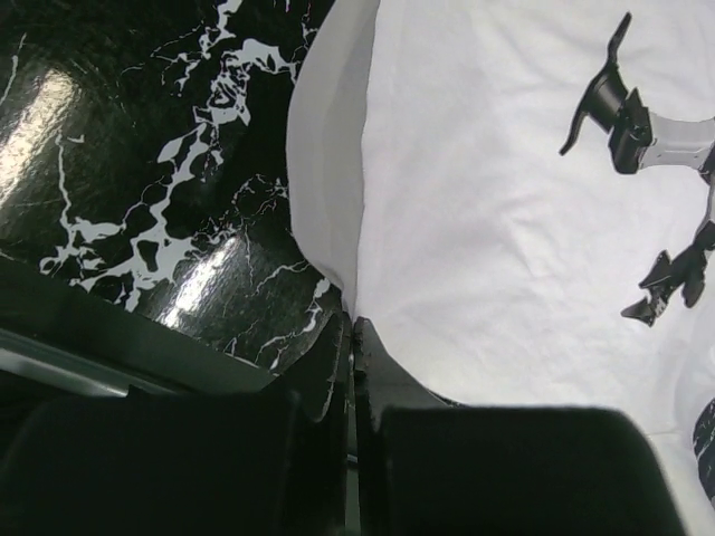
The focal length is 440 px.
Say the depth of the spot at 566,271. 35.7 cm
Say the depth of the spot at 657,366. 43.9 cm
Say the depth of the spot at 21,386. 21.1 cm
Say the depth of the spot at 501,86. 28.1 cm
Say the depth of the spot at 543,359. 36.7 cm
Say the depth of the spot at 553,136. 31.3 cm
